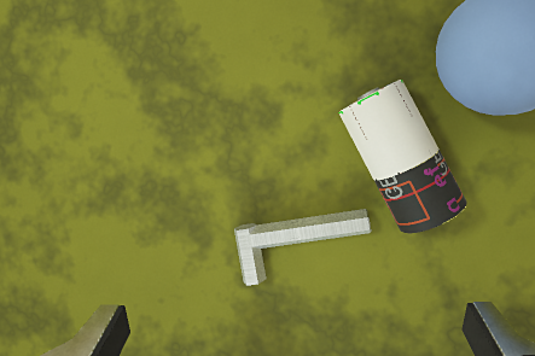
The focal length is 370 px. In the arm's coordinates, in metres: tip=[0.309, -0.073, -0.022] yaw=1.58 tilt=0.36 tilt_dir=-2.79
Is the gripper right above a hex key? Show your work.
Hex key: at (292, 233)
Where the gripper would land: (310, 260)
Offset right in the image ≈ -0.006 m
Offset up in the image ≈ 0.014 m
Image right, in the arm's axes = (cos(yaw), sin(yaw)) = (cos(1.58), sin(1.58)) = (-0.009, 1.000)
Image up, in the arm's axes = (-sin(yaw), cos(yaw)) = (-1.000, -0.009)
Move = offset right × image right + offset up × image up = -0.006 × (-0.009, 1.000) + 0.014 × (-1.000, -0.009) = (-0.014, -0.006) m
New position = tip + move = (0.309, -0.073) + (-0.014, -0.006) = (0.295, -0.079) m
Distance to move = √((-0.014)² + (-0.006)²) = 0.015 m
Lined up (within 0.02 m)? 0.015 < 0.02, so yes
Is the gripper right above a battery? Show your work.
Battery: at (403, 158)
Where the gripper would land: (310, 260)
Offset right in the image ≈ 0.034 m
Offset up in the image ≈ 0.046 m
Image right, in the arm's axes = (cos(yaw), sin(yaw)) = (cos(1.58), sin(1.58)) = (-0.009, 1.000)
Image up, in the arm's axes = (-sin(yaw), cos(yaw)) = (-1.000, -0.009)
Move = offset right × image right + offset up × image up = 0.034 × (-0.009, 1.000) + 0.046 × (-1.000, -0.009) = (-0.046, 0.034) m
New position = tip + move = (0.309, -0.073) + (-0.046, 0.034) = (0.263, -0.039) m
Distance to move = √((-0.046)² + 0.034²) = 0.057 m
Lined up (within 0.02 m)? 0.057 ≥ 0.02, so no
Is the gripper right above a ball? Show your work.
Ball: at (510, 48)
Where the gripper would land: (310, 260)
Offset right in the image ≈ 0.061 m
Offset up in the image ≈ 0.078 m
Image right, in the arm's axes = (cos(yaw), sin(yaw)) = (cos(1.58), sin(1.58)) = (-0.009, 1.000)
Image up, in the arm's axes = (-sin(yaw), cos(yaw)) = (-1.000, -0.009)
Move = offset right × image right + offset up × image up = 0.061 × (-0.009, 1.000) + 0.078 × (-1.000, -0.009) = (-0.079, 0.060) m
New position = tip + move = (0.309, -0.073) + (-0.079, 0.060) = (0.230, -0.013) m
Distance to move = √((-0.079)² + 0.060²) = 0.099 m
Lined up (within 0.02 m)? 0.099 ≥ 0.02, so no
